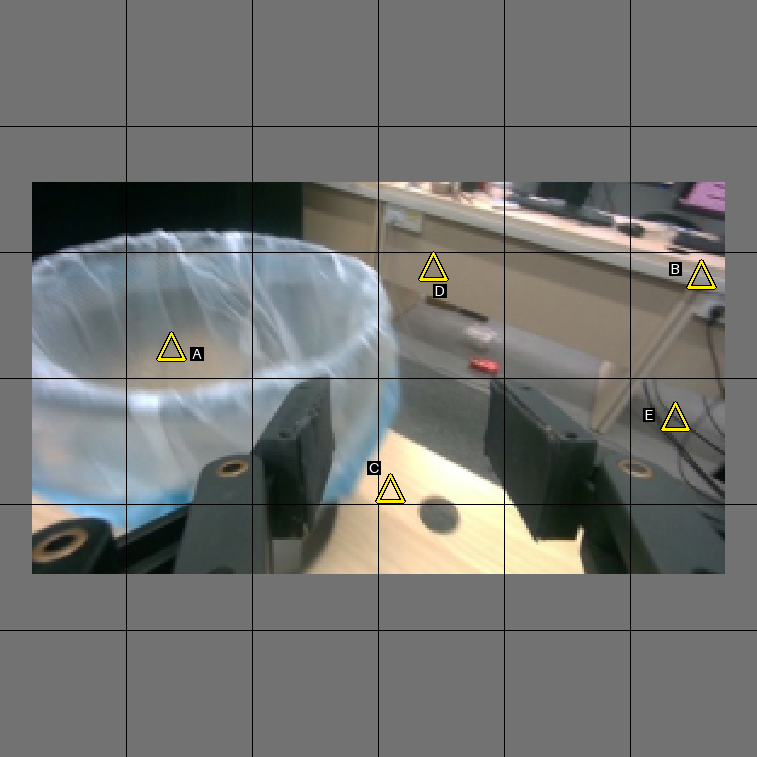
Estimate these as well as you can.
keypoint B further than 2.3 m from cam no
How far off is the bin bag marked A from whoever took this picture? 0.33 m
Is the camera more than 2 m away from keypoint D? no
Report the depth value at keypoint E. 1.64 m
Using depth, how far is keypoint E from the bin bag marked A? 2.06 m
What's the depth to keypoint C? 0.44 m
